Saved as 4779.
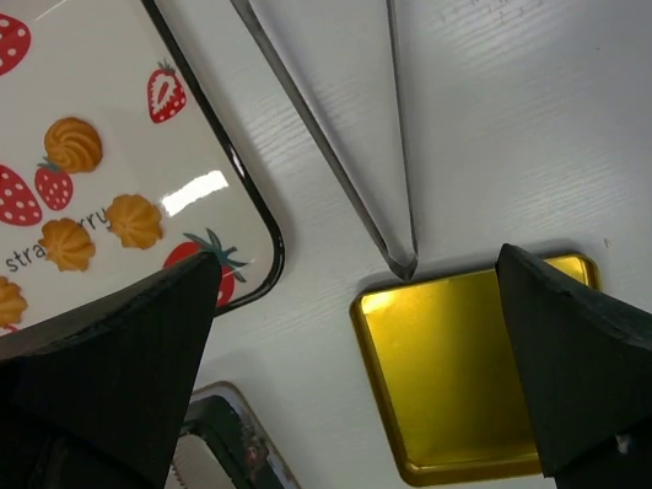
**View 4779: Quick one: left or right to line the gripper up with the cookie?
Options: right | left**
left

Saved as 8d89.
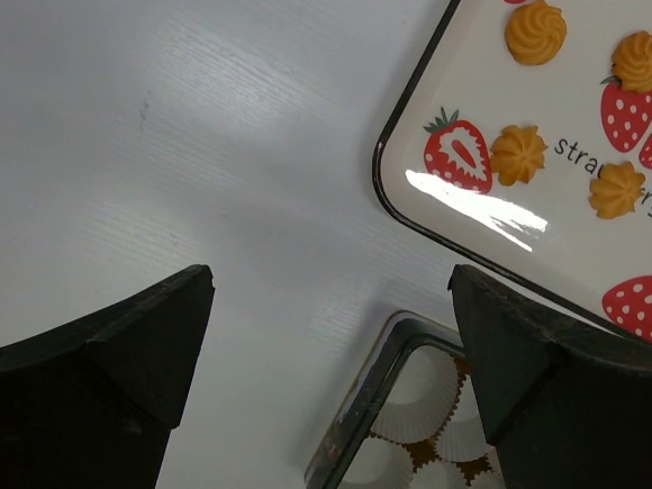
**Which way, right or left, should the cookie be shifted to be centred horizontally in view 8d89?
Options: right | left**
left

